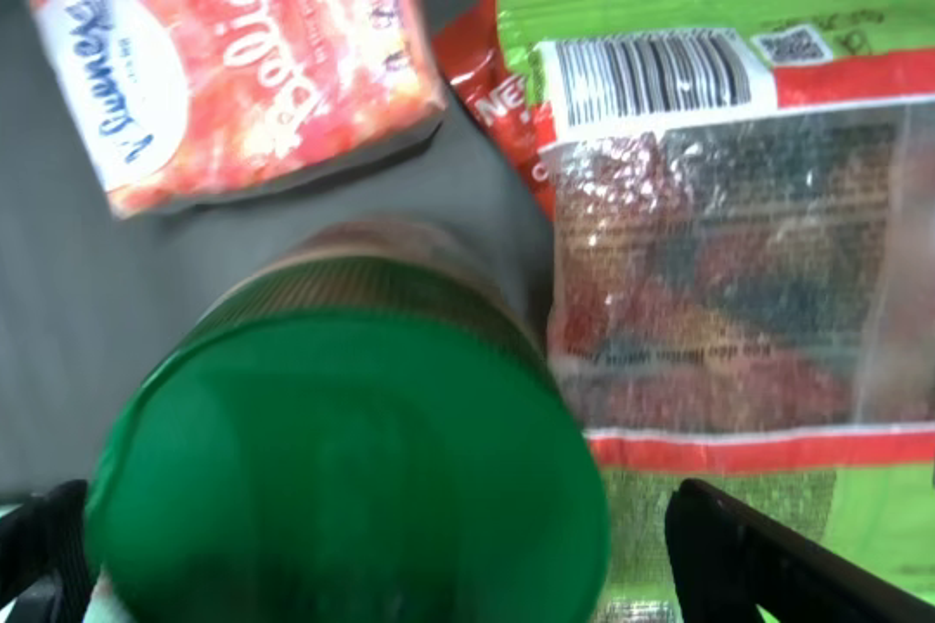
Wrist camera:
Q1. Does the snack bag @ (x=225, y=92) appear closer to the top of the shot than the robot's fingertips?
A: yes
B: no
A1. A: yes

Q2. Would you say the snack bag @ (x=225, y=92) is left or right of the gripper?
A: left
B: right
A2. A: left

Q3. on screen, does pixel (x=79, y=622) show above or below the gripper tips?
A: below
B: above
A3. A: below

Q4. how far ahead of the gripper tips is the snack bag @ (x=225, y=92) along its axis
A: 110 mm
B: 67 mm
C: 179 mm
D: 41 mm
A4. B: 67 mm

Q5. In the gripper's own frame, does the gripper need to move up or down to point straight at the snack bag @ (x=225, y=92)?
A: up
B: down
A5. A: up

